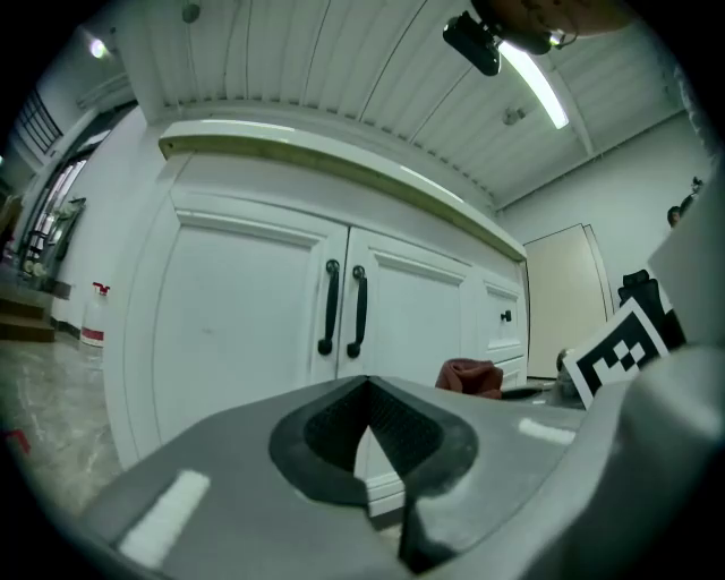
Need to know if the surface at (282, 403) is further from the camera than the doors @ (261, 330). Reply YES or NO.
NO.
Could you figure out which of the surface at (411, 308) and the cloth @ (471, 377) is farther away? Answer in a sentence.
I'd go with the surface at (411, 308).
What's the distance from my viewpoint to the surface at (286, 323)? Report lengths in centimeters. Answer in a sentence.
The surface at (286, 323) sits about 20 cm away.
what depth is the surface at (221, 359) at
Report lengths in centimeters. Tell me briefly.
16 cm or so.
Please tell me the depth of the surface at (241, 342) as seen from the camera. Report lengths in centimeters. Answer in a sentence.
Its depth is about 17 cm.
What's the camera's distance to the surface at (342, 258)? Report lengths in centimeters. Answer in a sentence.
Its depth is about 24 cm.
